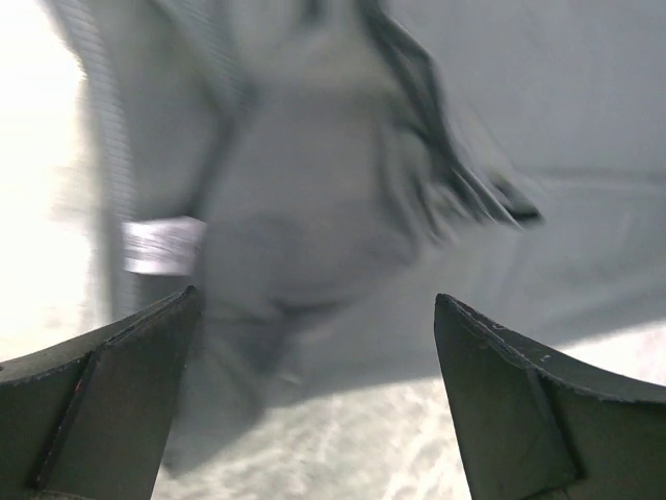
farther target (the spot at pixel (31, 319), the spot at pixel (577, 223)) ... The spot at pixel (577, 223)
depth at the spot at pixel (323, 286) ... 8 inches
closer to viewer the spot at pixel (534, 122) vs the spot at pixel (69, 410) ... The spot at pixel (69, 410)
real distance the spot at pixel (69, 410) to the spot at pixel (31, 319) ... 4 inches
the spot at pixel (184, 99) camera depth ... 6 inches
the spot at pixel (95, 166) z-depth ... 6 inches
